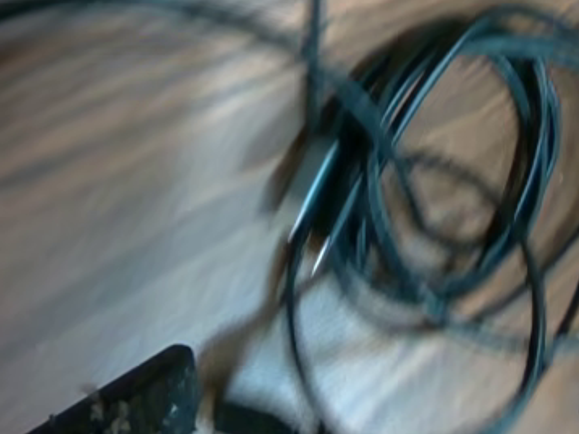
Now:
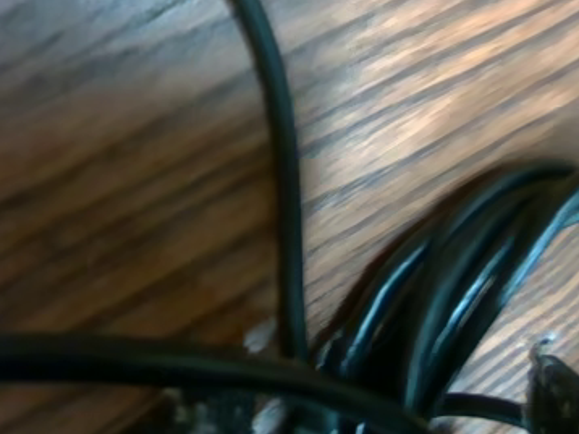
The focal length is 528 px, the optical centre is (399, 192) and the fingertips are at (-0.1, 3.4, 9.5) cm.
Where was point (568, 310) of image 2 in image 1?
[484, 127]
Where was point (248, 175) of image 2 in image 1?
out of view
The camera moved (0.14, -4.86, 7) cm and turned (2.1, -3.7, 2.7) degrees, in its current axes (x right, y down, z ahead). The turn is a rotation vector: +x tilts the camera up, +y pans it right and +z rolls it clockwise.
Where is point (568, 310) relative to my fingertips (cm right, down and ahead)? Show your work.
In image 1: (484, 127)
Lens distortion: small
Corrected for the turn = (484, 127) rotated by (-2.1, 3.7, -2.7) degrees = (516, 141)
Disparity in y = 141 - 310 = -169 px
Pixels from centre = 141 - 192 = -51 px
Depth = (focal length * move down - pixels from centre * move ahead) / disparity = (528 * (-4.86) - (-51) * 7) / (-169) = (-2566.08 - (-357)) / (-169) = -2209.08 / (-169) = 13.1 cm
Right of the camera = (x - centre x) * depth / focal length = (568 - 399) * 13.1 / 528 = 4.2 cm
Down from the camera = (y - centre y) * depth / focal length = (310 - 192) * 13.1 / 528 = 2.9 cm
Offset = (right, down, depth) - fingertips = (4.2, 2.9, 13.1) - (-0.1, 3.4, 9.5) = (4.3, -0.5, 3.6) cm
Would closing now pinch that exact spot? no
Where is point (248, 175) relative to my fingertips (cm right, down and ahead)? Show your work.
In image 1: out of view, so can't triangulate
Depth by eye: about 9.2 cm
Right of the camera = (x - centre x) * depth / focal length = (248 - 399) * 9.2 / 528 = -2.6 cm
Down from the camera = (y - centre y) * depth / focal length = (175 - 192) * 9.2 / 528 = -0.3 cm
Offset = (right, down, depth) - fingertips = (-2.6, -0.3, 9.2) - (-0.1, 3.4, 9.5) = (-2.5, -3.7, -0.3) cm
Would closing now pinch that exact spot? no
